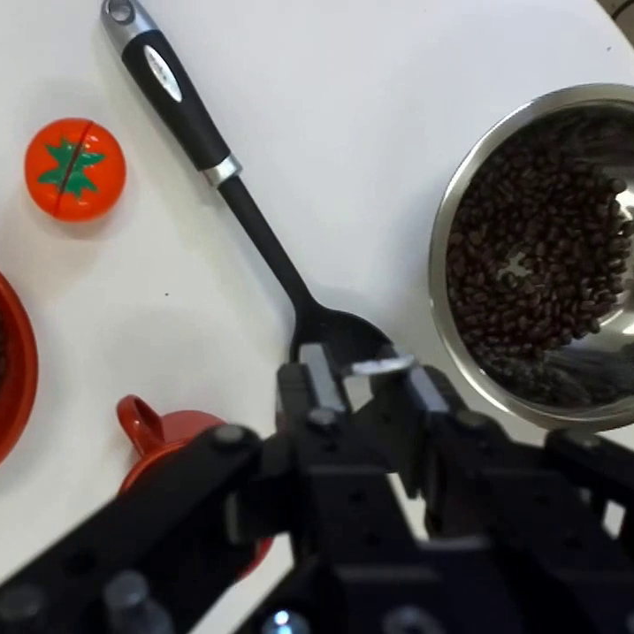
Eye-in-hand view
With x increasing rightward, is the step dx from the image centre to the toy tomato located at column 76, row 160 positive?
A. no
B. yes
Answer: A
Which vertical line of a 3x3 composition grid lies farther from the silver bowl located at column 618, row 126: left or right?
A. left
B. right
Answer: A
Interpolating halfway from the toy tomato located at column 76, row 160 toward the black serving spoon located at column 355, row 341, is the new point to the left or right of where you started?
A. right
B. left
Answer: A
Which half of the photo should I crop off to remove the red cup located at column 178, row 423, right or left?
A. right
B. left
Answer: B
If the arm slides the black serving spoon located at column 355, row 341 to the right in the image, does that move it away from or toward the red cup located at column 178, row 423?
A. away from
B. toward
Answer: A
